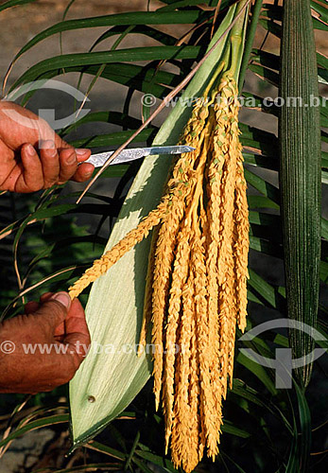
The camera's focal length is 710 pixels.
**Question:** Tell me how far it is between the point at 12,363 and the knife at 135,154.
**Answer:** Approximately 223 millimeters

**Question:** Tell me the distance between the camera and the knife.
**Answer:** Approximately 677 millimeters

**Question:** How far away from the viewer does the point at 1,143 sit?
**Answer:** Approximately 708 millimeters

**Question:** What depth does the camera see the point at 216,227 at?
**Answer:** Approximately 642 millimeters

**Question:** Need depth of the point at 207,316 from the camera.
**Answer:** Approximately 656 millimeters

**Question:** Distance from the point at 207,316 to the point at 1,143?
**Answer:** Approximately 267 millimeters

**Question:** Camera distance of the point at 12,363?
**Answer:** Approximately 624 millimeters

